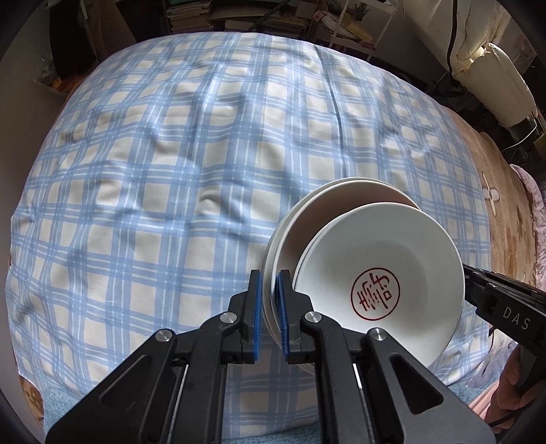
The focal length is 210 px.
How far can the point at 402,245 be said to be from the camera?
0.421 ft

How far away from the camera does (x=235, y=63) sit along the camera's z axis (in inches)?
9.69

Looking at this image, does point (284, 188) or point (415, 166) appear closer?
point (284, 188)

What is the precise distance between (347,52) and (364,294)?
120.9 centimetres

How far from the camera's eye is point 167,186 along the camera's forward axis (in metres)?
0.188

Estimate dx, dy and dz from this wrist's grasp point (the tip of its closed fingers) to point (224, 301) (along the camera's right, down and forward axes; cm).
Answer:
(-3.9, 3.3, 3.9)

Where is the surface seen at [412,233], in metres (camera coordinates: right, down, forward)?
(0.098, 0.007, 0.121)

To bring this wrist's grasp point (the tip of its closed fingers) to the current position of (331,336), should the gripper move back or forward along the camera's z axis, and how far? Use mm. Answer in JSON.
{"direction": "back", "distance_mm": 65}

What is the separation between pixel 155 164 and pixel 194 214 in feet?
0.237

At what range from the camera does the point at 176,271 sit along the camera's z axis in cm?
17.3

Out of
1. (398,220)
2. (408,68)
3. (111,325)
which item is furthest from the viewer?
(408,68)

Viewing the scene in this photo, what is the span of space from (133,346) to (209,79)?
0.327m

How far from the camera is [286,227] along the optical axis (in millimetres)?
129

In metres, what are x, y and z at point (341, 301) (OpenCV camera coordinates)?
(0.050, 0.055, 0.134)

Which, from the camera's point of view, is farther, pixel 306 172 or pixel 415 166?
pixel 415 166

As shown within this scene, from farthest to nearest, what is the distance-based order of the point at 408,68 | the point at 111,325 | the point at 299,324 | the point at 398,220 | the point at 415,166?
the point at 408,68
the point at 415,166
the point at 111,325
the point at 398,220
the point at 299,324

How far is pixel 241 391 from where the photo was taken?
0.496ft

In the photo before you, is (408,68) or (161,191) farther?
(408,68)

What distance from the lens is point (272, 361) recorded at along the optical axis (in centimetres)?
16.4

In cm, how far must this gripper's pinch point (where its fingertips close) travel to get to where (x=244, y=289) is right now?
5.6

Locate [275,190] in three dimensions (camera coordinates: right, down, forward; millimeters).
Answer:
(5, -30, 201)

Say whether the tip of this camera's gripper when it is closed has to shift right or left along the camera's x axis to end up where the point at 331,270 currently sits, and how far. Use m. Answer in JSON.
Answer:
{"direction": "right", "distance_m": 0.040}

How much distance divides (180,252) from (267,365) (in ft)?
0.436

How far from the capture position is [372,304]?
13.4 cm

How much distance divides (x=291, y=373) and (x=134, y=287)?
171mm

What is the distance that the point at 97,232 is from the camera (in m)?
0.163

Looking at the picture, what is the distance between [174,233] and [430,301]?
0.734ft
